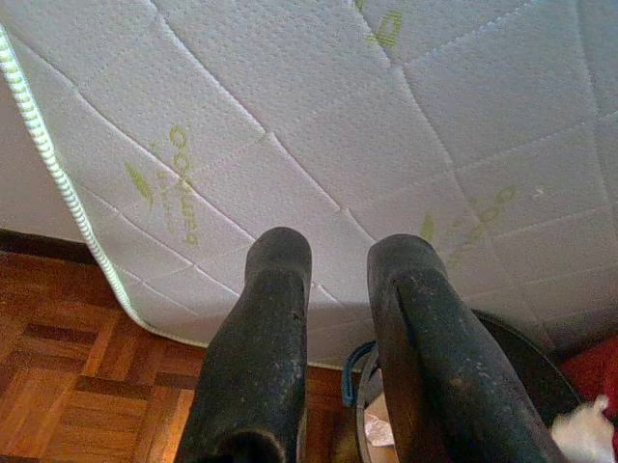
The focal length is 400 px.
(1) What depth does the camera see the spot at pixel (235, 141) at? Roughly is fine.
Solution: The spot at pixel (235, 141) sits about 33 cm away.
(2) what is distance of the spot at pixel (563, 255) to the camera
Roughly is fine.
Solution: I'd estimate 40 cm.
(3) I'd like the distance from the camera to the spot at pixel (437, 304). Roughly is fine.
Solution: 7 cm.
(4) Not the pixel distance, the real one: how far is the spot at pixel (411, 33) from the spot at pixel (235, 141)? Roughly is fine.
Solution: Roughly 16 cm in a straight line.
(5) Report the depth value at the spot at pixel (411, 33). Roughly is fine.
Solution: Its depth is about 24 cm.
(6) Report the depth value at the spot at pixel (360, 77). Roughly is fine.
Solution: About 27 cm.
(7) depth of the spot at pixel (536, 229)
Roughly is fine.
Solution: Roughly 37 cm.
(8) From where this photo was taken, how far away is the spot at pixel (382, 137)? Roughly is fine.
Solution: The depth is 31 cm.
